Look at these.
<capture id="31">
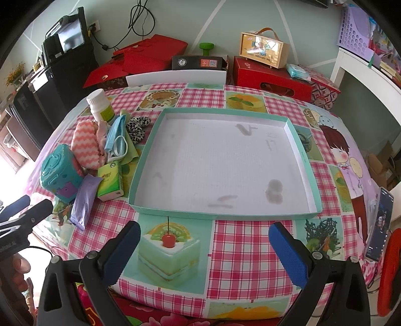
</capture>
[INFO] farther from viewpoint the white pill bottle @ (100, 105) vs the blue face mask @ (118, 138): The white pill bottle.
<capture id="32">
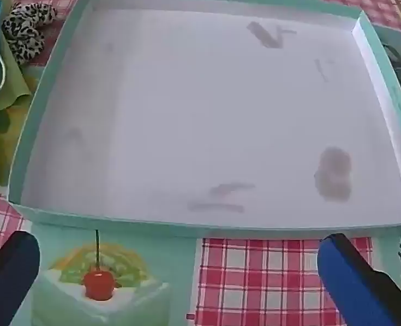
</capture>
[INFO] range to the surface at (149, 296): 7.6 in.
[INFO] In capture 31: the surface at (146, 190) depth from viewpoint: 9.3 in.
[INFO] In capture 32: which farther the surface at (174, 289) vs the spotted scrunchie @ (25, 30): The spotted scrunchie @ (25, 30).
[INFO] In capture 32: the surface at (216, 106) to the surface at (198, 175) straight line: 2.4 in.
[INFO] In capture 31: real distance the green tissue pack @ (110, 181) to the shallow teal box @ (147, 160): 3.0 in.
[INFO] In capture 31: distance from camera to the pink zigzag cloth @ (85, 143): 9.5 in.
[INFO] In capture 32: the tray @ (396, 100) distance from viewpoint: 10.0 in.
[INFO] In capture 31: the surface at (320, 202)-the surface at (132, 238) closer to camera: The surface at (132, 238).
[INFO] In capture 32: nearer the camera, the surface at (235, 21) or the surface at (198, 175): The surface at (198, 175).
